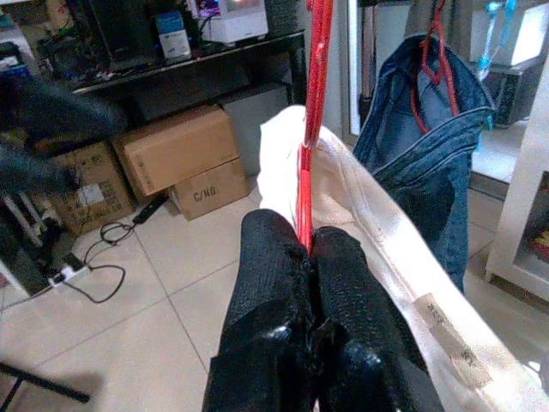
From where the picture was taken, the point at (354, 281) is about 6.9 cm away.
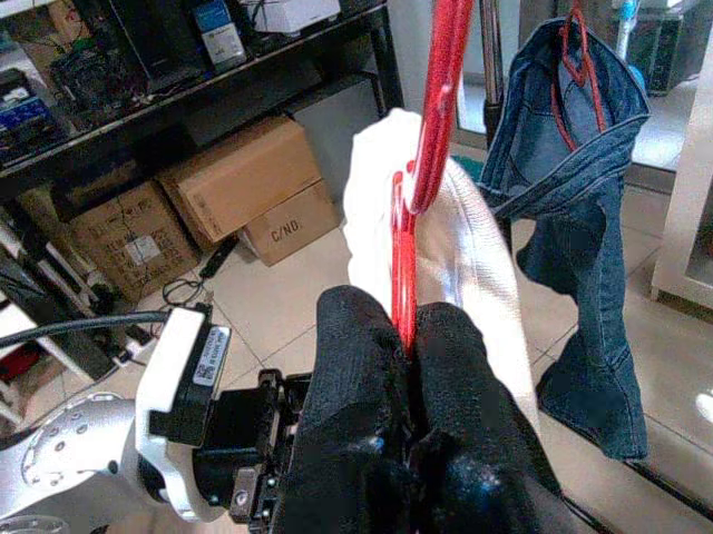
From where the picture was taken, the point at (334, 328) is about 7.8 cm away.
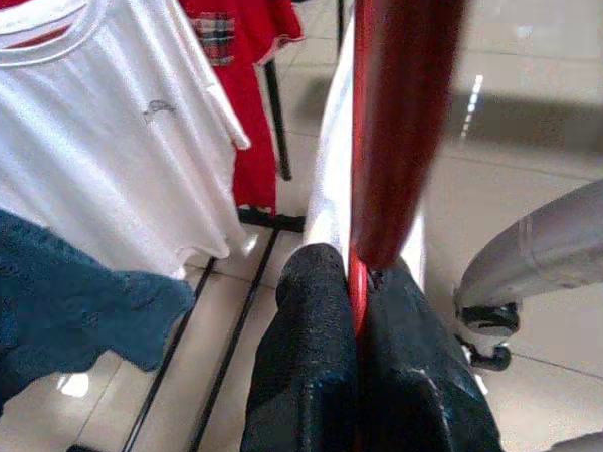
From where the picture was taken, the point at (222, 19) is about 66.1 cm away.
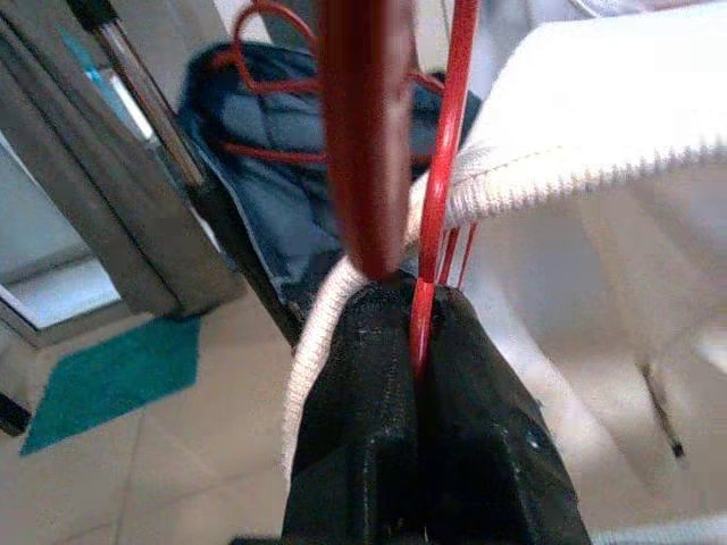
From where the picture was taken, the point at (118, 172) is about 107.4 cm away.
